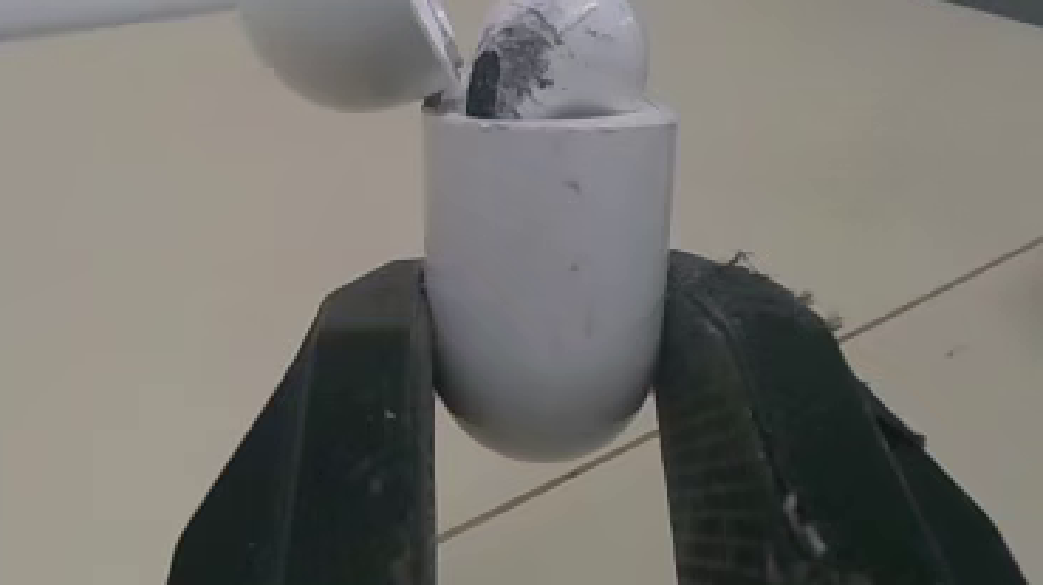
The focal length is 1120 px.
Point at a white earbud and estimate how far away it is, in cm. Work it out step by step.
Location: (563, 49)
Edges: (479, 40), (645, 40)
Size in the image = 645 − 479 = 166 px
Real size ≈ 1.3 cm
Distance from the camera = focal length × real size ÷ size in the image = 1120 × 1.3 ÷ 166 = 8.8 cm
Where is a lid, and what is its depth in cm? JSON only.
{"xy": [346, 18], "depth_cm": 8.4}
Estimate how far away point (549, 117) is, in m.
0.083
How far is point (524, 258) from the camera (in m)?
0.080
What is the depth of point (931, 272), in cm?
37.1
